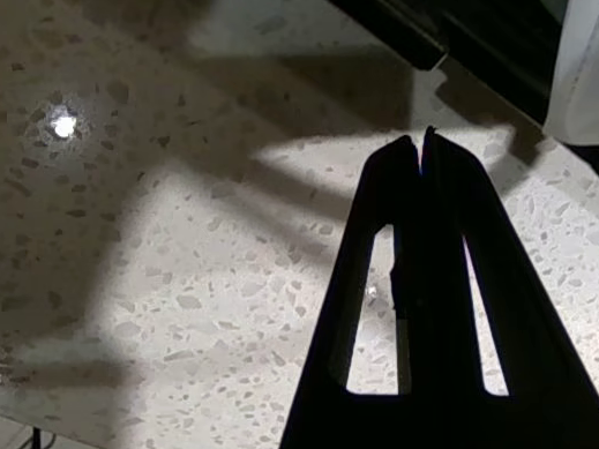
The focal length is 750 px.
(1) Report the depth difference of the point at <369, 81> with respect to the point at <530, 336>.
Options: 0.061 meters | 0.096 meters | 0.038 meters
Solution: 0.061 meters
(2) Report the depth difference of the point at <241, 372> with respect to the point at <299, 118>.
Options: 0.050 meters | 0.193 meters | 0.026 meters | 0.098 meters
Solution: 0.050 meters
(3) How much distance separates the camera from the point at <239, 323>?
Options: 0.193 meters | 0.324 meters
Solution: 0.193 meters
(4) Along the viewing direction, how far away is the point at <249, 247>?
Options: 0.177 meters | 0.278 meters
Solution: 0.177 meters
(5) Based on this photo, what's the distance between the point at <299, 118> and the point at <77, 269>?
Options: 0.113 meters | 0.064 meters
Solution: 0.064 meters
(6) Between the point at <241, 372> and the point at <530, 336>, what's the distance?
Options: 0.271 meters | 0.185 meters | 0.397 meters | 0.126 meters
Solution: 0.126 meters
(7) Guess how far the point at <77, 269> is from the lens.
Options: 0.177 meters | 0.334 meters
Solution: 0.177 meters
